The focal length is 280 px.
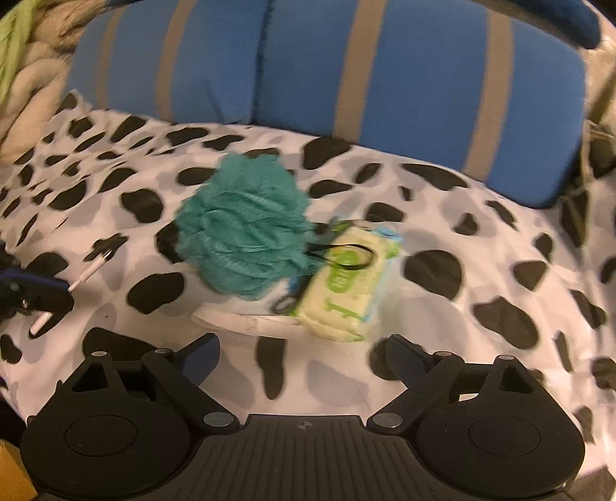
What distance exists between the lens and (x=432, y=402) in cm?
6.1

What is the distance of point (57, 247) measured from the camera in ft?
0.89

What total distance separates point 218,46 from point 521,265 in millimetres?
613

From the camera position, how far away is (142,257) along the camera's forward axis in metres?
0.28

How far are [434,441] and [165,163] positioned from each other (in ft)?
1.48

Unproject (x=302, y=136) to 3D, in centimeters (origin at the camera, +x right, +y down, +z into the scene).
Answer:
(-0.3, -22.6, 46.2)

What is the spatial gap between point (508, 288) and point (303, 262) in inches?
8.98

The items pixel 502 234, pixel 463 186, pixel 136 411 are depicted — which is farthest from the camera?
pixel 463 186

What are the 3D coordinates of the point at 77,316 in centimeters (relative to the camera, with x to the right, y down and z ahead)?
(-22.3, 4.8, 21.7)

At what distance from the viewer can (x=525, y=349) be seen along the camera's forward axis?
212 millimetres

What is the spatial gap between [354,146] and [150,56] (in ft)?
1.58

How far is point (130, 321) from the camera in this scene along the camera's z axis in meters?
0.23

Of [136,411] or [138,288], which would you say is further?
[138,288]

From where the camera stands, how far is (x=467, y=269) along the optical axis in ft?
0.90

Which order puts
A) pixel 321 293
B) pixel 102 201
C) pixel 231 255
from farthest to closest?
pixel 102 201 > pixel 321 293 > pixel 231 255

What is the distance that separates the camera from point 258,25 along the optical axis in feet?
1.31

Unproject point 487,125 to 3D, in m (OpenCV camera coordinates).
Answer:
(0.282, -0.218, 0.335)

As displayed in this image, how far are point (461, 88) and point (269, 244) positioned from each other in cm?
38.0

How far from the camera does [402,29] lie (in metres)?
0.31

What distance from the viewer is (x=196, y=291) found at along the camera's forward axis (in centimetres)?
25.6

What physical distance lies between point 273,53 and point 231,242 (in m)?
0.41

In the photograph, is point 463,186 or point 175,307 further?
point 463,186

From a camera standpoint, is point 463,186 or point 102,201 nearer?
point 102,201
